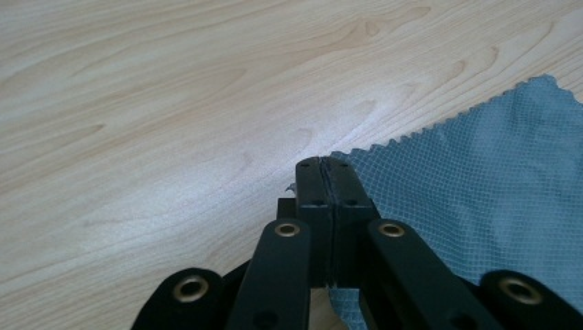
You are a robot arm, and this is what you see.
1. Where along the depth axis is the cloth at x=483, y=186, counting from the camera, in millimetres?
Its depth is about 183 millimetres.
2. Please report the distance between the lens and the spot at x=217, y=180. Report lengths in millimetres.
176 millimetres or so.
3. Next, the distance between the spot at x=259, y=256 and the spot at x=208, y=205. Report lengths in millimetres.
They're about 113 millimetres apart.
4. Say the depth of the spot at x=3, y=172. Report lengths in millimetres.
170 millimetres from the camera.
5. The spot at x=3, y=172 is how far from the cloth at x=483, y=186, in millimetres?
Best guess: 284 millimetres.
